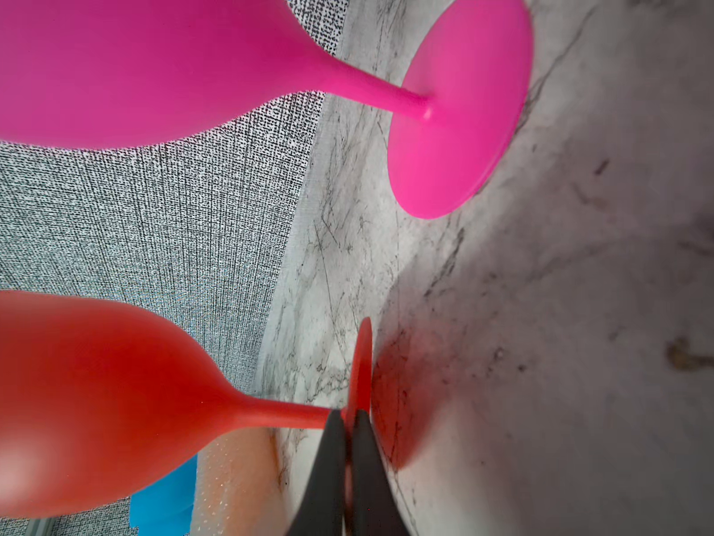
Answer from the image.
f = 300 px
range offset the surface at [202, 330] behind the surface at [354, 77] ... 50 centimeters
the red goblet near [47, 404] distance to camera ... 8 centimeters
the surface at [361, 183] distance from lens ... 18 centimeters
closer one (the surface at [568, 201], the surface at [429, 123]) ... The surface at [568, 201]
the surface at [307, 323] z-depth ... 28 centimeters
